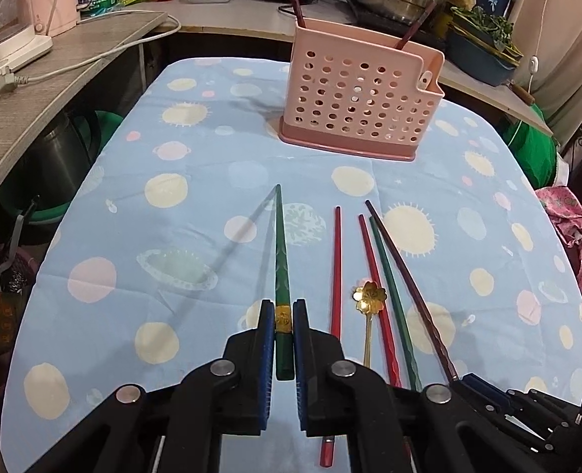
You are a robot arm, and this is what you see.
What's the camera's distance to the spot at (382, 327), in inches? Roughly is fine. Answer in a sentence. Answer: The spot at (382, 327) appears at a camera distance of 10 in.
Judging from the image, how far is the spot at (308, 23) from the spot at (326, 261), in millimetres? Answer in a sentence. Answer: The 3D distance between the spot at (308, 23) and the spot at (326, 261) comes to 260 mm.
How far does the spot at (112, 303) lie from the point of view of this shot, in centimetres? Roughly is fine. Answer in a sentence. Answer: The spot at (112, 303) lies at roughly 22 cm from the camera.
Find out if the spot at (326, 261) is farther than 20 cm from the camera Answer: Yes.
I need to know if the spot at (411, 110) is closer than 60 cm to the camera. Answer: Yes.
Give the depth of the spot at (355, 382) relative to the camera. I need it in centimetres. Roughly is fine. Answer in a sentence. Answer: Looking through the camera, the spot at (355, 382) is about 7 cm away.
